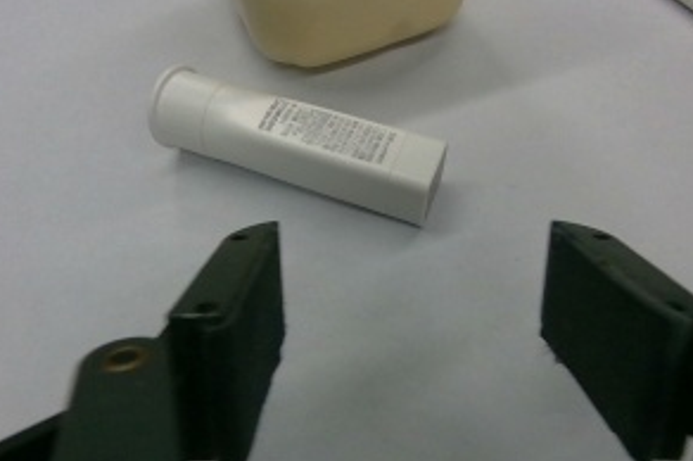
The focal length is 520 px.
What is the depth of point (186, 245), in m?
0.15
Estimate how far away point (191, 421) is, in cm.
6.9
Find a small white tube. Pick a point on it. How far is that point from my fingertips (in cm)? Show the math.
Where the fingertips would meet: at (415, 257), depth ≈ 11.4 cm
Small white tube: at (371, 165), depth ≈ 14.3 cm
Forward = object depth − fingertip depth = 14.3 − 11.4 = 2.9 cm
Right of the fingertips ≈ -1.0 cm
Down from the fingertips ≈ -2.4 cm
Distance = √(forward² + right² + down²) = √(2.9² + (-1.0)² + (-2.4)²) = 3.9 cm
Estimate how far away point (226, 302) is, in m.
0.07
